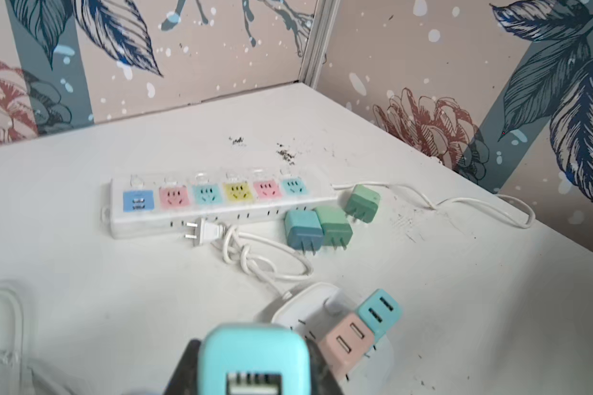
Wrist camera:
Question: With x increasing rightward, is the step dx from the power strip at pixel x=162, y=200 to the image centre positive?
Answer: Yes.

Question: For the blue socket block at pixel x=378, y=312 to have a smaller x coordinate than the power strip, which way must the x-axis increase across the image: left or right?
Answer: Left.

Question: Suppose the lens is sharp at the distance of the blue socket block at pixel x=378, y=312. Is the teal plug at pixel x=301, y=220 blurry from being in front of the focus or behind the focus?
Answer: Behind the focus.

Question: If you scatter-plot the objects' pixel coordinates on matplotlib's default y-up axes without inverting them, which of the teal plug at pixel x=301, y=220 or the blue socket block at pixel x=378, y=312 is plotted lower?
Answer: The teal plug.

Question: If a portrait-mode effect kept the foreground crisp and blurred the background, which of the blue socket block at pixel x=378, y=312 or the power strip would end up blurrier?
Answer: The power strip.

